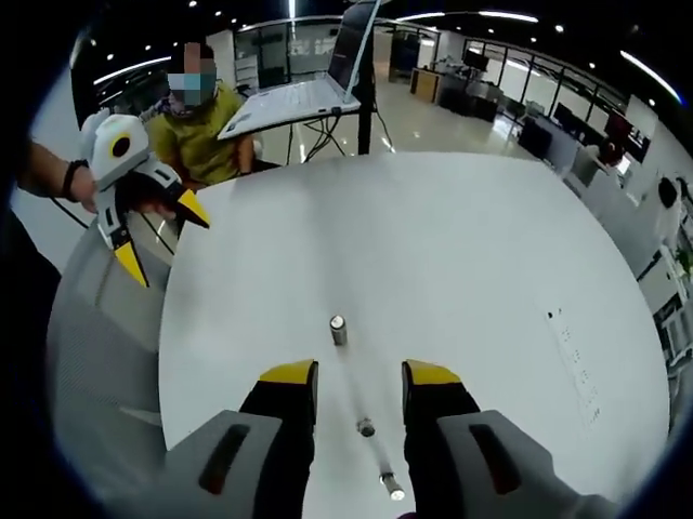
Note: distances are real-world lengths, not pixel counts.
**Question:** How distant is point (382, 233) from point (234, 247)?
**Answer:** 9.4 inches

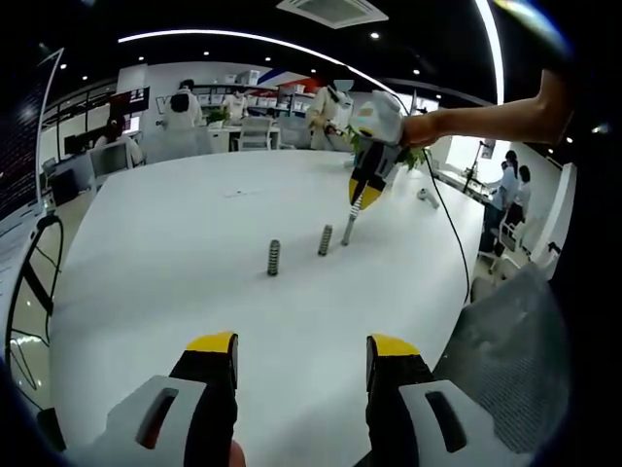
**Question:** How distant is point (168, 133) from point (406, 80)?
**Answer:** 226.5 inches

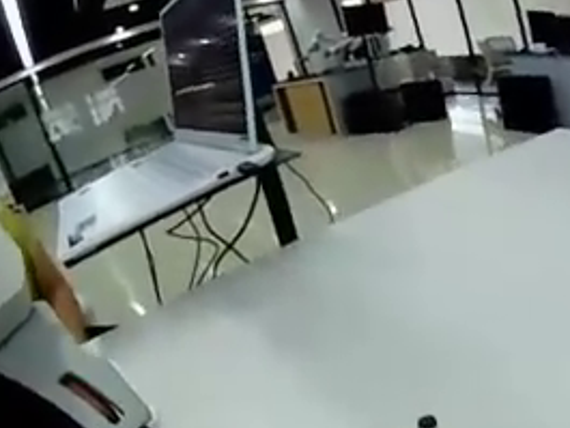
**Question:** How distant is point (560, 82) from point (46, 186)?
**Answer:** 227.8 inches

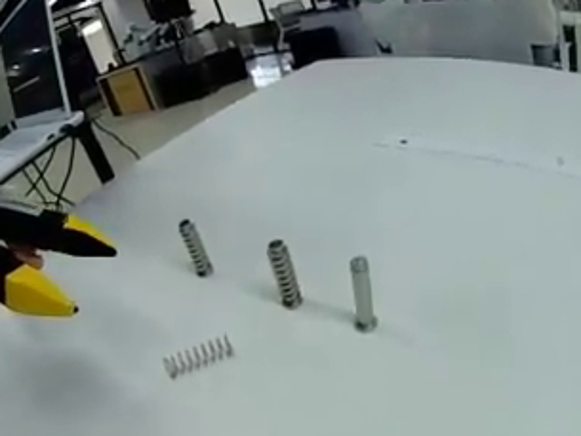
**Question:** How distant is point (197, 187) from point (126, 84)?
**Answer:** 197.6 inches

